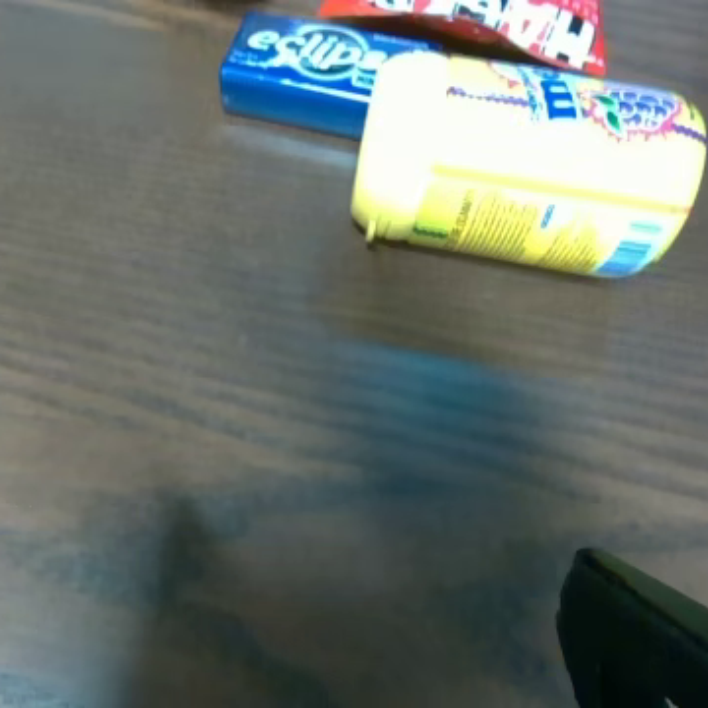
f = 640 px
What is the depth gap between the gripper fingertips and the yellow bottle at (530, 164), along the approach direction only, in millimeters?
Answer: About 108 mm
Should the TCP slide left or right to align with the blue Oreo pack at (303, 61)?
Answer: Right
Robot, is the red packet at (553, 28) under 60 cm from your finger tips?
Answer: Yes
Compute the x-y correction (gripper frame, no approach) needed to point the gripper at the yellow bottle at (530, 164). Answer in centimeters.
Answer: Right by 7.3 cm, up by 4.3 cm
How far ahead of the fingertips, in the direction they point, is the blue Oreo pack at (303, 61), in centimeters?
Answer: About 18.3 cm
